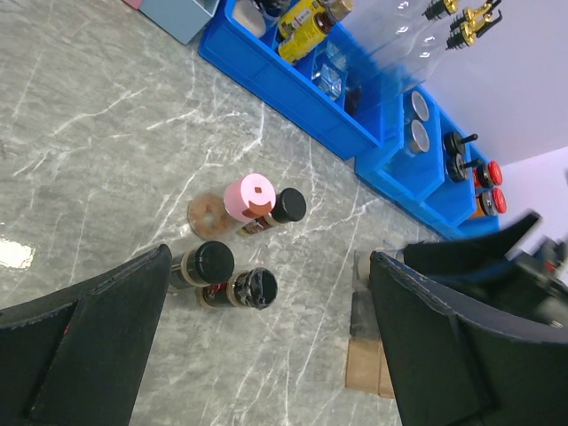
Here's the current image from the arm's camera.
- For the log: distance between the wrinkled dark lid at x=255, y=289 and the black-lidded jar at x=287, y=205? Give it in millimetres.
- approx 109 mm
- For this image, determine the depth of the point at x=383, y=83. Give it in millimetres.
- I'd say 681 mm.
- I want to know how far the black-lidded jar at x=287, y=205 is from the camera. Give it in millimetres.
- The black-lidded jar at x=287, y=205 sits about 401 mm away.
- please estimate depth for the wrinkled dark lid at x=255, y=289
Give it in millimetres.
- 340 mm.
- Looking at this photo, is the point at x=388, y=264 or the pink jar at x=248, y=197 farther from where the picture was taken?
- Looks like the pink jar at x=248, y=197.
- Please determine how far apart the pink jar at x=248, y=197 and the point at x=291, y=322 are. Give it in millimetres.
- Somewhere around 223 mm.
